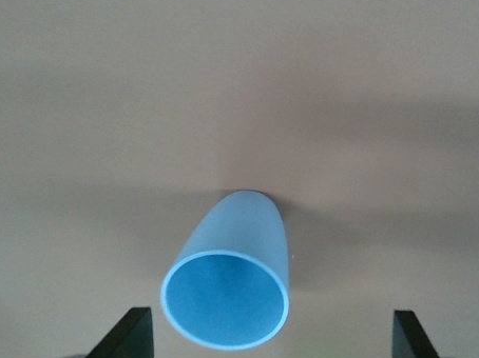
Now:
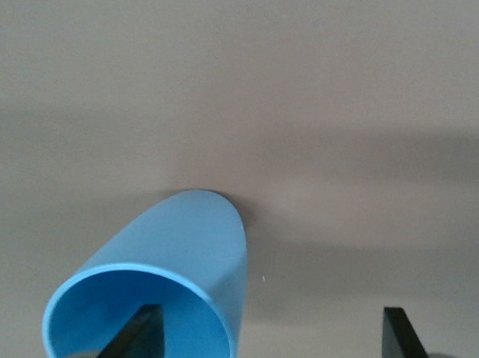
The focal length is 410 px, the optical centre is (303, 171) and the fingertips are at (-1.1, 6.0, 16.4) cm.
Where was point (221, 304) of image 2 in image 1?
[280, 277]
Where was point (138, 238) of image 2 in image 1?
[217, 231]
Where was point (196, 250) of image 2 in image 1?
[258, 239]
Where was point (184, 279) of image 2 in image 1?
[256, 260]
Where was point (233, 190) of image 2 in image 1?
[273, 189]
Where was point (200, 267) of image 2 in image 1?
[264, 252]
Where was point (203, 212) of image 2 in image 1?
[253, 208]
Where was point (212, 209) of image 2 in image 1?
[259, 205]
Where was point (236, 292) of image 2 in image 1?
[285, 268]
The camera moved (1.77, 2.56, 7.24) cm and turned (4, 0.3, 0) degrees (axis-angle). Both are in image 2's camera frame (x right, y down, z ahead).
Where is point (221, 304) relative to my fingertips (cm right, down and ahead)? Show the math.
Same point in image 1: (280, 277)
Lens distortion: small
Without the rotation = (280, 277) rotated by (-4, -0.3, 0) degrees = (277, 308)
Parallax in x = 277 - 221 = 56 px
Pixels from centre = 277 - 303 = -26 px
Depth = (focal length * move right - pixels from centre * move ahead) / parallax = (410 * 1.77 - (-26) * 7.24) / 56 = (725.7 - (-188.24)) / 56 = 913.94 / 56 = 16.3 cm
Right of the camera = (x - centre x) * depth / focal length = (221 - 303) * 16.3 / 410 = -3.3 cm
Down from the camera = (y - centre y) * depth / focal length = (304 - 171) * 16.3 / 410 = 5.3 cm
From the fingertips = (right, down, depth) - fingertips = (-3.3, 5.3, 16.3) - (-1.1, 6.0, 16.4) = (-2.2, -0.7, -0.1) cm
Between the fingers? maybe
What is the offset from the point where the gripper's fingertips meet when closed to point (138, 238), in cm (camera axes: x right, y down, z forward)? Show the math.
Same point in image 1: (217, 231)
Lens distortion: small
Without the rotation = (217, 231) rotated by (-4, -0.3, 0) degrees = (214, 261)
Parallax in x = 214 - 138 = 76 px
Pixels from centre = 214 - 303 = -89 px
Depth = (focal length * move right - pixels from centre * move ahead) / parallax = (410 * 1.77 - (-89) * 7.24) / 76 = (725.7 - (-644.36)) / 76 = 1370.06 / 76 = 18.0 cm
Right of the camera = (x - centre x) * depth / focal length = (138 - 303) * 18.0 / 410 = -7.2 cm
Down from the camera = (y - centre y) * depth / focal length = (238 - 171) * 18.0 / 410 = 2.9 cm
From the fingertips = (right, down, depth) - fingertips = (-7.2, 2.9, 18.0) - (-1.1, 6.0, 16.4) = (-6.1, -3.1, 1.6) cm
Between the fingers? no
